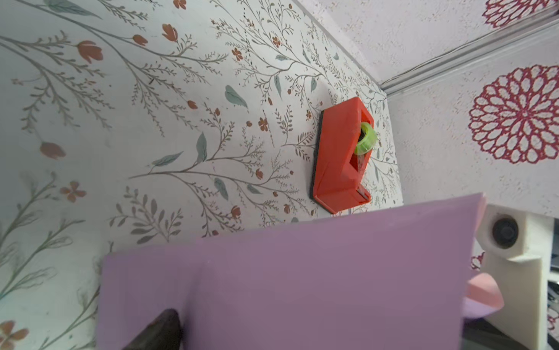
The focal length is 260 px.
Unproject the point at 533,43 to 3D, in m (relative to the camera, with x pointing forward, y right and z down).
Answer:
(0.556, 0.576, -0.278)

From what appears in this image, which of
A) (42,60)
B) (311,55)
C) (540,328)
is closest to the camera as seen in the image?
(540,328)

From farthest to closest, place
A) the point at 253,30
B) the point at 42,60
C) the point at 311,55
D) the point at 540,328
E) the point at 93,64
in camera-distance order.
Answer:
1. the point at 311,55
2. the point at 253,30
3. the point at 93,64
4. the point at 42,60
5. the point at 540,328

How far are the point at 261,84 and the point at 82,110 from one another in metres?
0.194

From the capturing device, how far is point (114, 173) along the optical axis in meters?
0.190

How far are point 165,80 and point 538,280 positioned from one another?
306 mm

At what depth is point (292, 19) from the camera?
0.418 meters

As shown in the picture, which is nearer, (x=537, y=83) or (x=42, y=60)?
(x=42, y=60)

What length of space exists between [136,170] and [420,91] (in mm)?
759

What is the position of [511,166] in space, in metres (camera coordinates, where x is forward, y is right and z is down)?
(0.564, 0.532, -0.017)

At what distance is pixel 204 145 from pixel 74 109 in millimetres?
97

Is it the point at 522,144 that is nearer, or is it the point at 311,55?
the point at 311,55

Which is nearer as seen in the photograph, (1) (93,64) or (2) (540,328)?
(2) (540,328)

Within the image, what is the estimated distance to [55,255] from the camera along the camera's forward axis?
0.159 meters

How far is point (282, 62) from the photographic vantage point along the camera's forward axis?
371 mm

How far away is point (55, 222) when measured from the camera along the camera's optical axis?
0.531 ft

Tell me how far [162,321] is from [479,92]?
79.3cm

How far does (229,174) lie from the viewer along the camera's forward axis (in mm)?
264

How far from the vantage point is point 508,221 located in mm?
167

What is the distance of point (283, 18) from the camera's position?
39.8cm

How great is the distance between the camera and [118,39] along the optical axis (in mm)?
210

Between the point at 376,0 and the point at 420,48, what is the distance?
21.1 centimetres

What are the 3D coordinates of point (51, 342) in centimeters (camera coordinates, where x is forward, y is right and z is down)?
(15.0, -12.9, 8.9)
